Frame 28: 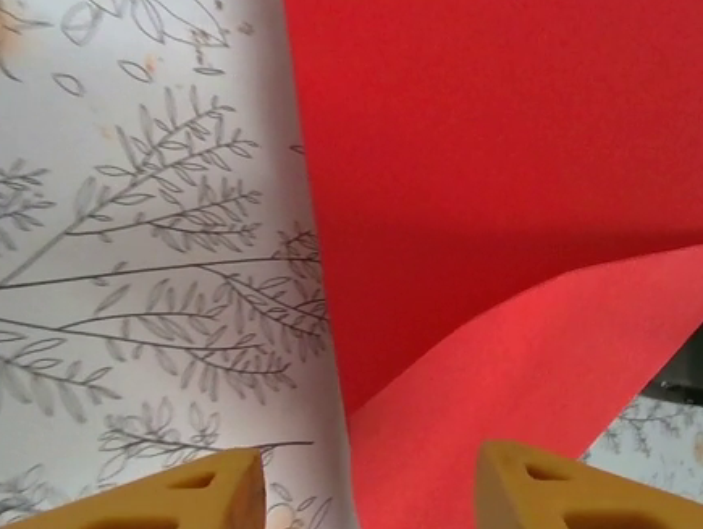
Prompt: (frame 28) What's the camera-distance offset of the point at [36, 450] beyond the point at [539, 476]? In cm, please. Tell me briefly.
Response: 4.2 cm more distance.

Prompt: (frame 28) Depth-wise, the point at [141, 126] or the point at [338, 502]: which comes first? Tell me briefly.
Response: The point at [141, 126] is closest.

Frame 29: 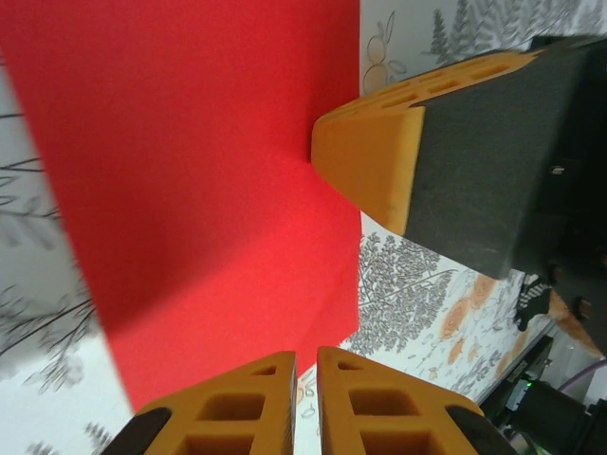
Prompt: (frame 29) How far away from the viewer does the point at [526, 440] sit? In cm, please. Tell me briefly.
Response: 38.9 cm.

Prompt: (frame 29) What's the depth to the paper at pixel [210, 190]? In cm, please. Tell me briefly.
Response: Around 10.4 cm.

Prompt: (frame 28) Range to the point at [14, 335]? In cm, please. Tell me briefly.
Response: Close to 12.3 cm.

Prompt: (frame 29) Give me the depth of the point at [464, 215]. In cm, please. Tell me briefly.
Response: It's 9.9 cm away.

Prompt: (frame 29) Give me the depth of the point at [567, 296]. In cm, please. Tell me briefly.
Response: Roughly 10.2 cm.

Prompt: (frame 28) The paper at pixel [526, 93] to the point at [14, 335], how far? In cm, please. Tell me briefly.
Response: Just about 11.3 cm.

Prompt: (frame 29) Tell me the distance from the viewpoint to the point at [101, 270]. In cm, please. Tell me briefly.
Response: Looks like 9.2 cm.

